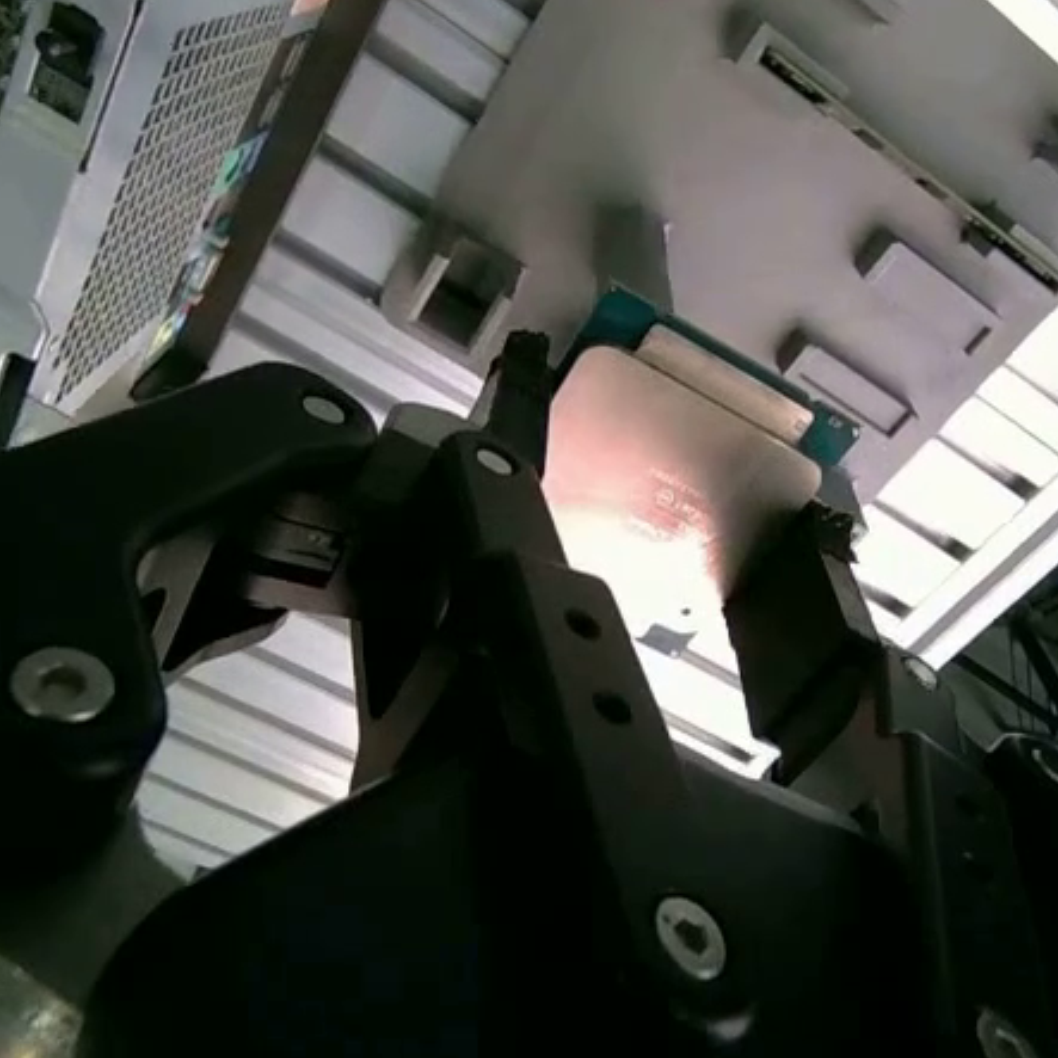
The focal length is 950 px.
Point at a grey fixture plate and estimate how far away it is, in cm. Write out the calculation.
Pixel: (626, 106)
Endpoints: (531, 32), (1033, 328)
Size in the image = √((1033 − 531)² + (328 − 32)²) = 583 px
Real size ≈ 21.6 cm
Depth = focal length × real size ÷ size in the image = 950 × 21.6 ÷ 583 = 35.2 cm
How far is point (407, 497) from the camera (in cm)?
10.7
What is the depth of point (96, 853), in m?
0.064
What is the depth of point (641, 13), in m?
0.310
